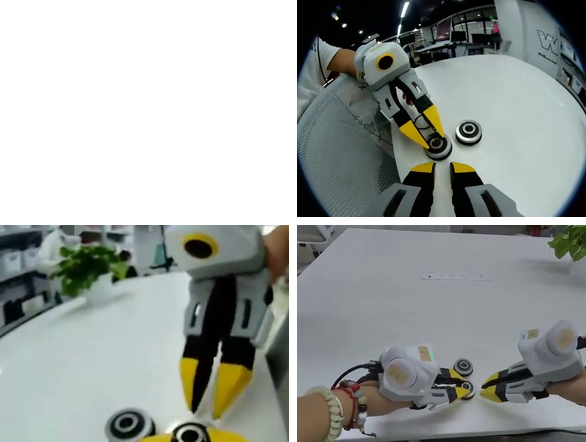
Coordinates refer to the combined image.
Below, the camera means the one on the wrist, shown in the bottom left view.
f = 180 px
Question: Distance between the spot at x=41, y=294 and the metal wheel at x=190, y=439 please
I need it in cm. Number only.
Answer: 301.6

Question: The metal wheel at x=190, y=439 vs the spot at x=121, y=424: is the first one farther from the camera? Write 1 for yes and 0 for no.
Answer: 0

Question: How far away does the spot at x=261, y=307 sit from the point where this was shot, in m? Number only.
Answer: 0.116

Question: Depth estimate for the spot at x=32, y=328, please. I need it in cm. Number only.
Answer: 72.4

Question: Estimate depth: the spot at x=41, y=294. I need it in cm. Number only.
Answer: 250.8

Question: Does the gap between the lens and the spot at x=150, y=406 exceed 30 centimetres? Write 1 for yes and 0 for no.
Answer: 0

